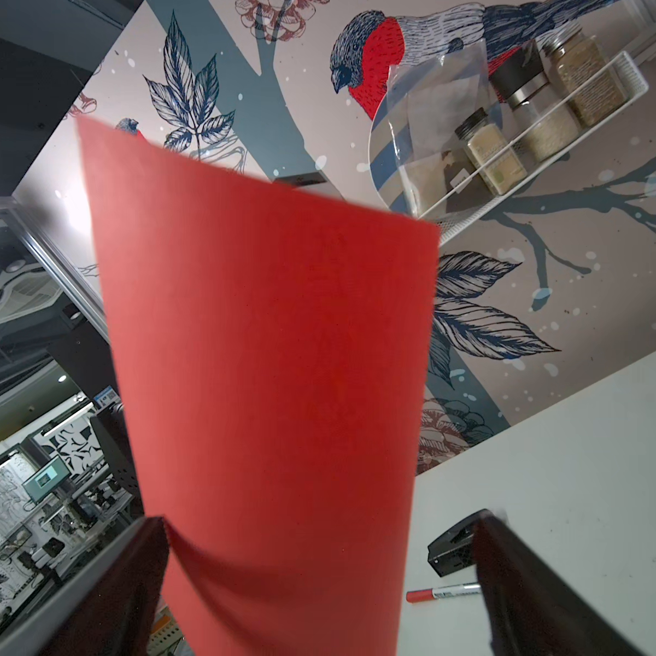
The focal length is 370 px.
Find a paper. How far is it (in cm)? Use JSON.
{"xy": [220, 345], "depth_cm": 7.3}
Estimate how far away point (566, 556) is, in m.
0.419
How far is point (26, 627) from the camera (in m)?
0.062
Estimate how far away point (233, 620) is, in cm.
9.5
